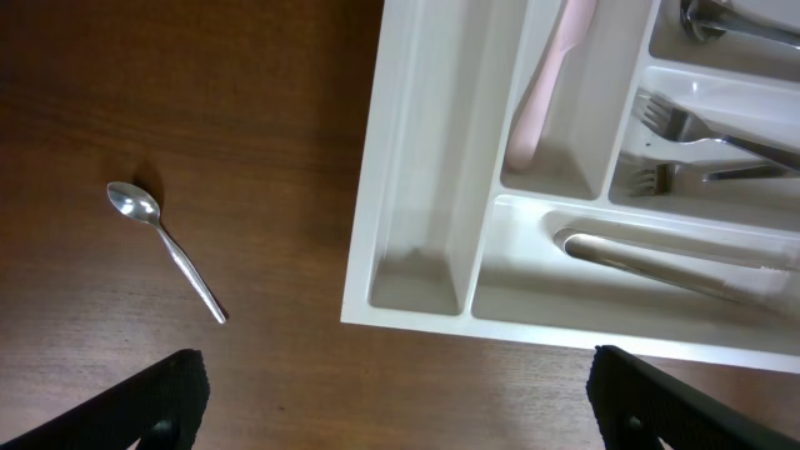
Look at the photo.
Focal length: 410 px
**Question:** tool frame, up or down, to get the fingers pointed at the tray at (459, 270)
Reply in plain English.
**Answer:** In gripper coordinates, pointing straight at the tray at (459, 270) requires the gripper to move down.

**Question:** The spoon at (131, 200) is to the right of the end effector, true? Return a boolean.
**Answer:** False

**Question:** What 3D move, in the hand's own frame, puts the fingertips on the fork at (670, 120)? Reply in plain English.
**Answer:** To bring the fingertips to the fork at (670, 120), the gripper must move 21.7 cm to the right, 0.6 cm up and 25.7 cm forward.

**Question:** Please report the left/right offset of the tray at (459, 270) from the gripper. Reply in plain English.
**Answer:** Measured sideways from the fingers, the position of the tray at (459, 270) is 4.7 cm to the right.

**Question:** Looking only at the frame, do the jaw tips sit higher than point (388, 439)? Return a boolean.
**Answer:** True.

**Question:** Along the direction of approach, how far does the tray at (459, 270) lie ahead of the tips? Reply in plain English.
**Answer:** Ignoring sideways offset, the tray at (459, 270) is ahead of the fingertips along the gripper's pointing direction by 20.4 cm.

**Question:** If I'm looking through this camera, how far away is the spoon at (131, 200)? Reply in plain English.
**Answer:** The camera is separated from the spoon at (131, 200) by 30.4 cm.

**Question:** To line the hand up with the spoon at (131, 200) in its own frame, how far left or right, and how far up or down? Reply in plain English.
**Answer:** The sideways and vertical offset from the gripper's axis to the spoon at (131, 200) is 20.3 cm to the left and 4.4 cm down.

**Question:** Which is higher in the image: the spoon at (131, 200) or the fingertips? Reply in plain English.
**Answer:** The spoon at (131, 200) is higher in the image.

